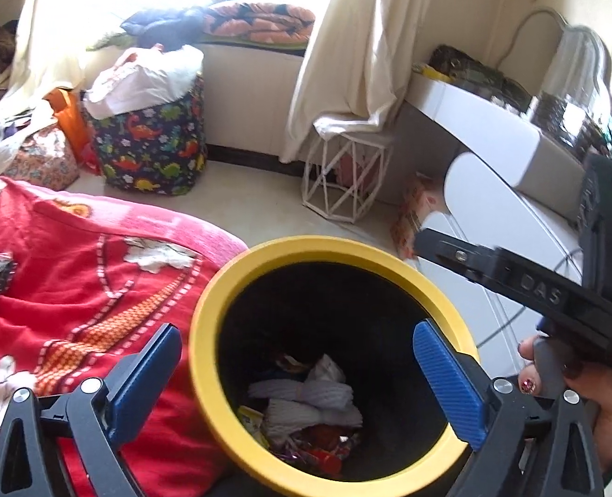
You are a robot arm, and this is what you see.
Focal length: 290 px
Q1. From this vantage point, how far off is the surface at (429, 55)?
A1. 40.9 in

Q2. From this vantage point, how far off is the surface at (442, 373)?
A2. 3.5 in

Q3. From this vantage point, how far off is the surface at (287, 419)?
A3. 12.9 in

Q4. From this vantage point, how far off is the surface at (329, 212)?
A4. 49.8 in

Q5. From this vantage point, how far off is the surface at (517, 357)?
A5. 14.7 in

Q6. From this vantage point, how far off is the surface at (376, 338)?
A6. 13.9 in

